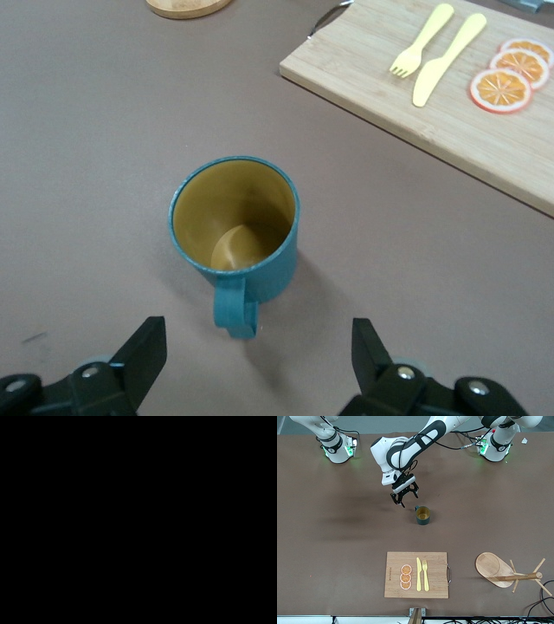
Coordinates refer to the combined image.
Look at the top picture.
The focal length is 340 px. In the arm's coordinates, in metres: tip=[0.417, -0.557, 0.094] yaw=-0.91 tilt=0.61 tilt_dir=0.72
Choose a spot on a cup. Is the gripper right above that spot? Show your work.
Cup: pixel (235, 225)
Going straight down, the gripper lands at: (273, 361)
Offset right in the picture: about -0.033 m
Offset up in the picture: about 0.113 m
Picture right, in the arm's axes = (cos(yaw), sin(yaw)) = (cos(-0.91), sin(-0.91)) = (0.614, -0.790)
Picture up, in the arm's axes = (-sin(yaw), cos(yaw)) = (0.790, 0.614)
Move = offset right * picture right + offset up * picture up = -0.033 * (0.614, -0.790) + 0.113 * (0.790, 0.614) = (0.069, 0.095) m
Target = tip + move = (0.417, -0.557) + (0.069, 0.095) = (0.486, -0.462) m
Distance to move = sqrt(0.069^2 + 0.095^2) = 0.117 m
Lined up (within 0.02 m)? 0.117 >= 0.02, so no
